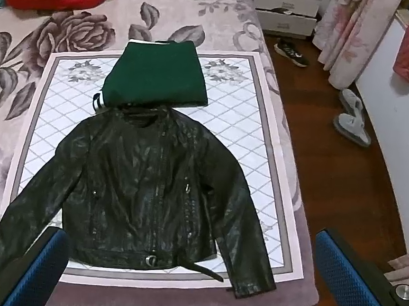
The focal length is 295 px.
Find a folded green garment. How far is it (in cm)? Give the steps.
Location: (156, 82)
Opposite edges: (108, 73), (203, 73)
Size in the image = 203 − 108 = 95 px
Real size ≈ 30.6 cm
Distance = focal length × real size ÷ size in the image = 295 × 30.6 ÷ 95 = 95.0 cm
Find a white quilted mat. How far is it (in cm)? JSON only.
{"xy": [242, 117], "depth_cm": 90.6}
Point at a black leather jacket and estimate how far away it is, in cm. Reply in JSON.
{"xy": [142, 198], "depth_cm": 76.7}
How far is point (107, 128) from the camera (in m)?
0.873
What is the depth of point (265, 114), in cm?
91.6
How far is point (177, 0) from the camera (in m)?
1.254
